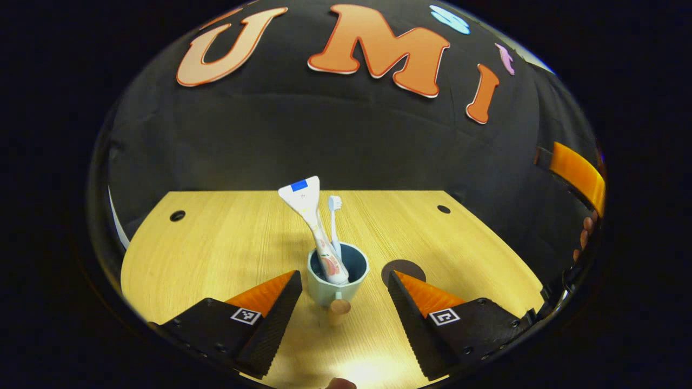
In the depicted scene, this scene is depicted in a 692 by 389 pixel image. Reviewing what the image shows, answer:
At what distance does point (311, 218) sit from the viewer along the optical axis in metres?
0.191

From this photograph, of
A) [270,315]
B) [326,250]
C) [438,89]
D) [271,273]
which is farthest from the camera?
[438,89]

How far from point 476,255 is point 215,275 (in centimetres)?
63.8

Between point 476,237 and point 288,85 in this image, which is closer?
point 288,85

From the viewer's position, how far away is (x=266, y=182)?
0.490 m

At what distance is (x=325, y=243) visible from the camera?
0.635 ft

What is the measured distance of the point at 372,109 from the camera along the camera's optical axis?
1.331ft

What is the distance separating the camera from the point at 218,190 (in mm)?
466

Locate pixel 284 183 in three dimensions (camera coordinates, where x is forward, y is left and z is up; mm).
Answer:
(510, 189, 50)

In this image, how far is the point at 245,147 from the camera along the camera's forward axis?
39.8 centimetres

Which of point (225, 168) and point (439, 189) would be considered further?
point (439, 189)

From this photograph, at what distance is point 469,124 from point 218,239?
2.946 feet

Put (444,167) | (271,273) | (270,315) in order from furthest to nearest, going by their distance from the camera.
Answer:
(444,167), (271,273), (270,315)

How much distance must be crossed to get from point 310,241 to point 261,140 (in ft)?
1.054

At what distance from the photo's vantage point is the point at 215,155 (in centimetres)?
38.4

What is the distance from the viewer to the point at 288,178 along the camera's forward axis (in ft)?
1.640

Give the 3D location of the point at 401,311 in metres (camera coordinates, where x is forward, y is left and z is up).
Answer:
(0.096, -0.041, -0.094)

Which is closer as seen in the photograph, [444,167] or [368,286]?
[368,286]

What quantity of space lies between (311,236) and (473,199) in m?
0.819

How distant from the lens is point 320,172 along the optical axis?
1.684ft

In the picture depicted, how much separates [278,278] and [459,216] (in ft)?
2.100

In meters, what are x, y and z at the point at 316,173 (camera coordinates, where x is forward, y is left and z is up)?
(0.510, 0.086, 0.085)

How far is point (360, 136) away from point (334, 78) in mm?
201
